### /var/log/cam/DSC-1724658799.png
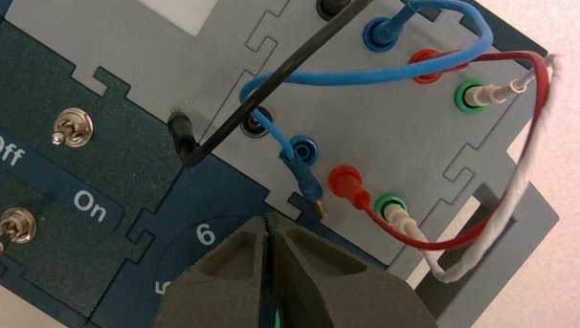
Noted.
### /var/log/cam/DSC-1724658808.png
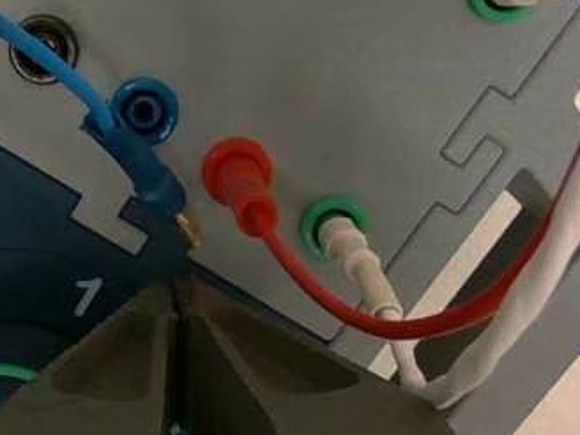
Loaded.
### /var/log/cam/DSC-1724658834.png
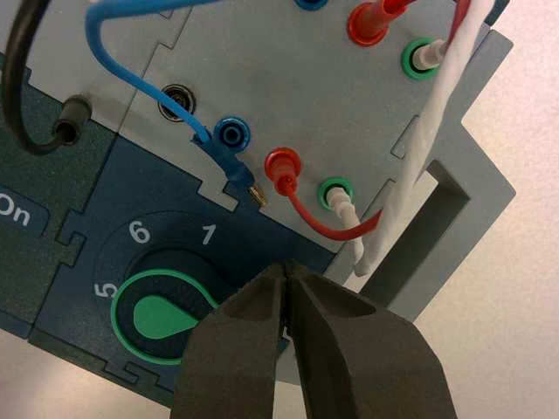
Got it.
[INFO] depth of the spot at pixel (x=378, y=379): 7.1 centimetres
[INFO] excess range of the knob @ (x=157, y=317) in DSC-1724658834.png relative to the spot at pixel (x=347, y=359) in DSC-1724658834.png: 6.6 centimetres
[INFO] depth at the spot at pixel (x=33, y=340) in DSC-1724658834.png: 16.4 centimetres
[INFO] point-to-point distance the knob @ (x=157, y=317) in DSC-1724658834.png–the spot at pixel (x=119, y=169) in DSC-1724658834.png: 5.9 centimetres
